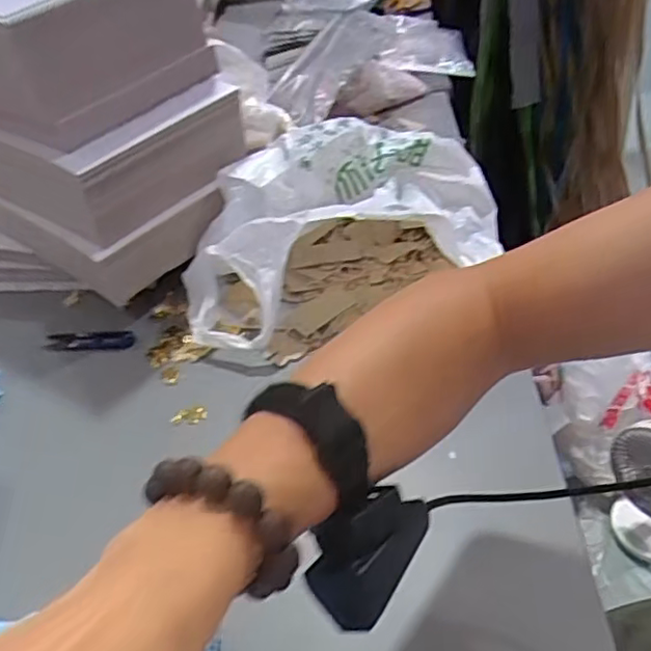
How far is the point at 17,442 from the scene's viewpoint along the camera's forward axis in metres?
0.586

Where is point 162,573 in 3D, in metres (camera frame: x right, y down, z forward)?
(-0.058, 0.088, 0.230)

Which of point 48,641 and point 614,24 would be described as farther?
point 614,24

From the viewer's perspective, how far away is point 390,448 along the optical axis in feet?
0.998

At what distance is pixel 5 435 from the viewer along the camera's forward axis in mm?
580

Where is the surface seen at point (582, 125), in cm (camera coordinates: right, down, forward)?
(47.7, -37.1, 120.0)

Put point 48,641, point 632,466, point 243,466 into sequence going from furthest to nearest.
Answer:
point 632,466
point 243,466
point 48,641

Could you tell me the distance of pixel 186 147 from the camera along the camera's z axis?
64.6cm

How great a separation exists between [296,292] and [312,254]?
67 mm

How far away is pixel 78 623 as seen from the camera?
214 millimetres

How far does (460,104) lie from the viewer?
1.193m

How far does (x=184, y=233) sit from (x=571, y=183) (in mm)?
895

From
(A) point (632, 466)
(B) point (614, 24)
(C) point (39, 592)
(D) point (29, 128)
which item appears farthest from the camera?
(B) point (614, 24)

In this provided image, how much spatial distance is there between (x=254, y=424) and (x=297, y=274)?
39.9 centimetres

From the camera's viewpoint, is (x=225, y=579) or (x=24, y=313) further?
(x=24, y=313)

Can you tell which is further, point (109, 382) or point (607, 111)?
point (607, 111)

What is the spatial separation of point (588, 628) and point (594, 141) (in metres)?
1.086

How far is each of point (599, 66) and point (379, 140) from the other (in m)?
0.726

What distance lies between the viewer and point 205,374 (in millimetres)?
610

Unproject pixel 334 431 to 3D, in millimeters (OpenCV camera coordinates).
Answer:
(4, 46, 278)

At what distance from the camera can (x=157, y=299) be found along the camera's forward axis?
68.1 cm

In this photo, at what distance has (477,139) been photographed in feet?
4.226

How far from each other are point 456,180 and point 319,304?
7.59 inches
